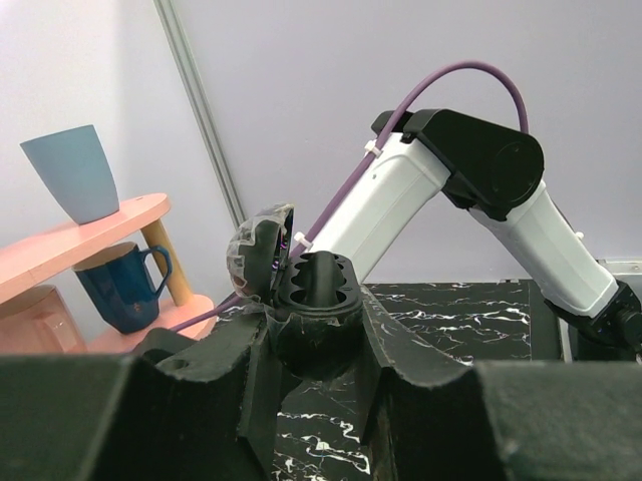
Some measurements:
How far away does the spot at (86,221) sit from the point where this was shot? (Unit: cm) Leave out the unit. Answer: 46.6
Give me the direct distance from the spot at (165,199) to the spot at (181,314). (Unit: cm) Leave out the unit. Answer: 17.2
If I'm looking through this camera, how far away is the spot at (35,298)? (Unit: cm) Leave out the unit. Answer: 41.7
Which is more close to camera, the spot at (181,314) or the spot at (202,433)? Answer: spot at (202,433)
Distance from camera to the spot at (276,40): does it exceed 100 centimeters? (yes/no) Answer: no
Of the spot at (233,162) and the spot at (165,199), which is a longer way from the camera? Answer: spot at (233,162)
